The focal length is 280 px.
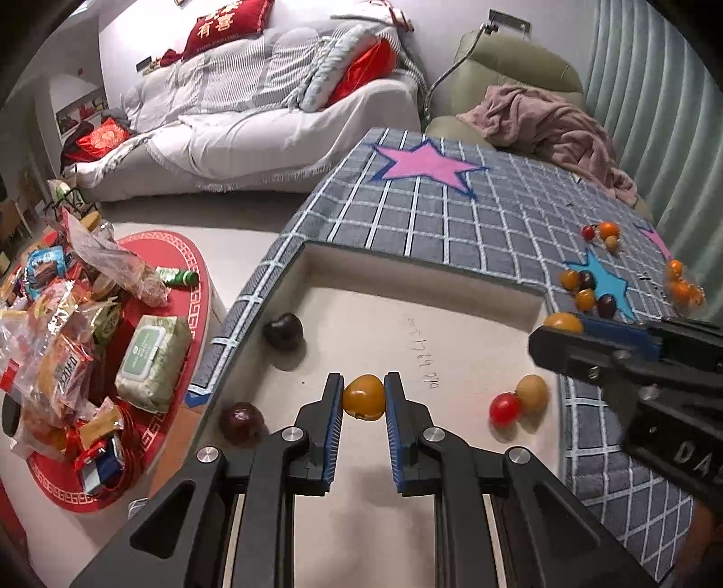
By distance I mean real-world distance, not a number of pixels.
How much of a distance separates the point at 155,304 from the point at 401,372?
50.9cm

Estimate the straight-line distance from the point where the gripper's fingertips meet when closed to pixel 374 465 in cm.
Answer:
6.0

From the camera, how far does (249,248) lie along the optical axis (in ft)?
3.512

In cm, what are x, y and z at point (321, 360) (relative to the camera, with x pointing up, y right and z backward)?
(-3.6, -3.0, -19.0)

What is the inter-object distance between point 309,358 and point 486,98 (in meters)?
1.029

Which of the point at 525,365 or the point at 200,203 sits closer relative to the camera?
the point at 525,365

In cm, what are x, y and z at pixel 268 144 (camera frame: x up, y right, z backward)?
(62.7, -36.5, -88.2)

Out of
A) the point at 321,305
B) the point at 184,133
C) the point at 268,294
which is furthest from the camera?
the point at 184,133

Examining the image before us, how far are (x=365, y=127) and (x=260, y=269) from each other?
2.502 ft

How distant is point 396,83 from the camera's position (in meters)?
0.683

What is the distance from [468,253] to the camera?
0.270m

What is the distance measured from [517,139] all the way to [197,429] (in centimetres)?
105.4

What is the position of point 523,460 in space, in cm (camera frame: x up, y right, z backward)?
(-4.3, 4.5, -6.1)

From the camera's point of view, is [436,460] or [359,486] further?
[359,486]

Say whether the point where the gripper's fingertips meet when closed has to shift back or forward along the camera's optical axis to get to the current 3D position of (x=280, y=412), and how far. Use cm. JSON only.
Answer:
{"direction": "forward", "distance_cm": 3.5}

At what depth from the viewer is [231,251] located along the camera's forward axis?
41.98 inches

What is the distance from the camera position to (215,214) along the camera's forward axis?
1221mm

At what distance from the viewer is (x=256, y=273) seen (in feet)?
0.784

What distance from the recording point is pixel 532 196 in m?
0.369

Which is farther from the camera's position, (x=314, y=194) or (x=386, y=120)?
(x=386, y=120)

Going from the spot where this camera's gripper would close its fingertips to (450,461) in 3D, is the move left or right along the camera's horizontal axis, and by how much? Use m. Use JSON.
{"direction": "right", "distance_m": 0.024}

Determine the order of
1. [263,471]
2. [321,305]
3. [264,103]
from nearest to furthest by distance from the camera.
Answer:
[263,471]
[321,305]
[264,103]

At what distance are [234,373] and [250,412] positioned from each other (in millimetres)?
26

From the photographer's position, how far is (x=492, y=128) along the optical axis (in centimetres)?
68.0

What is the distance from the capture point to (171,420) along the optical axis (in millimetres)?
320

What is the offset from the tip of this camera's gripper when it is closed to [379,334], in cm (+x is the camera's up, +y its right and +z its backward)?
(1.6, 1.1, -7.4)

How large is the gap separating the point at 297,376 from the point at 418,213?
232 mm
